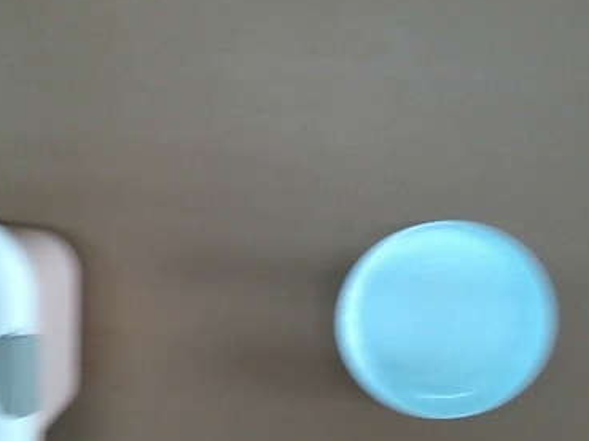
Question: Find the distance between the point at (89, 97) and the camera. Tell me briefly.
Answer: The point at (89, 97) has a depth from the camera of 23.3 in.

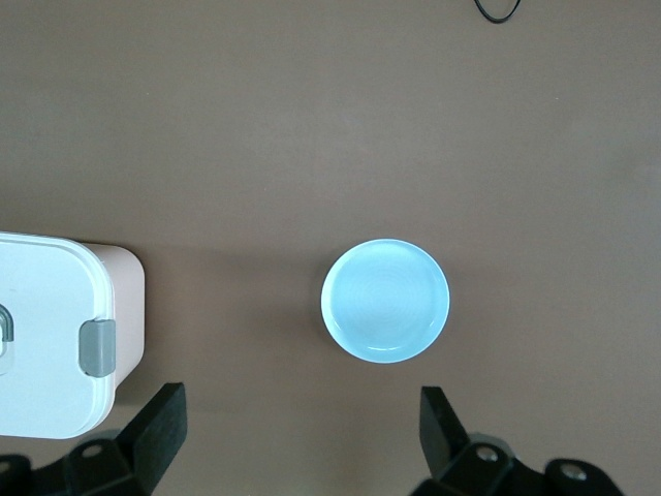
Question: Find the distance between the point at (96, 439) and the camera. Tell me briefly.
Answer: The point at (96, 439) has a depth from the camera of 5.1 in.

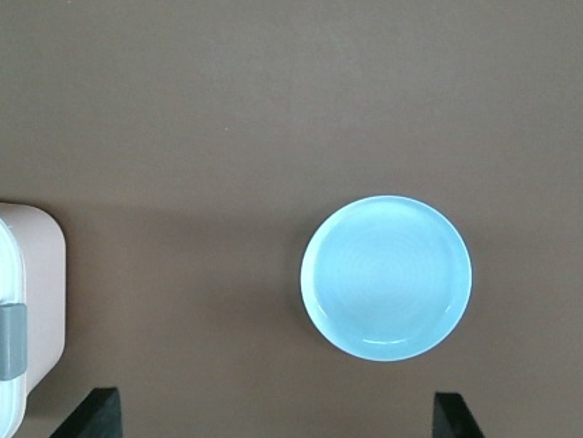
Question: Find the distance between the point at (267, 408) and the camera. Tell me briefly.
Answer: The point at (267, 408) has a depth from the camera of 24.6 in.

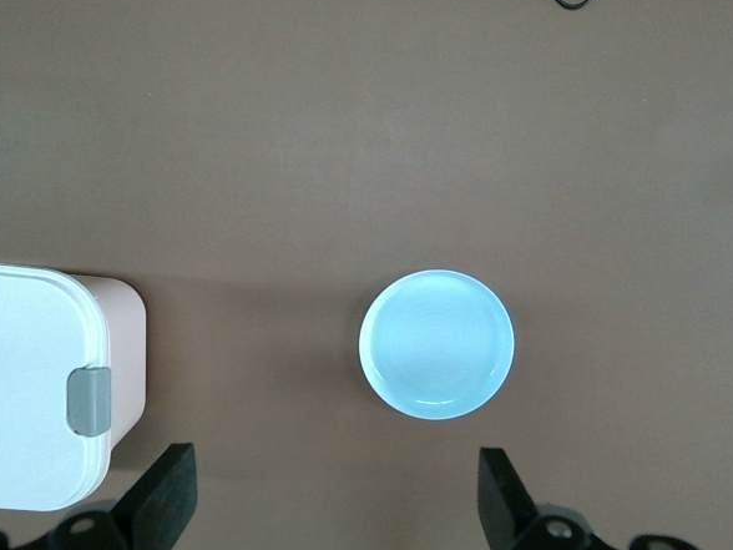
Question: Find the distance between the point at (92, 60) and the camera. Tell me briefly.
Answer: The point at (92, 60) has a depth from the camera of 22.4 in.

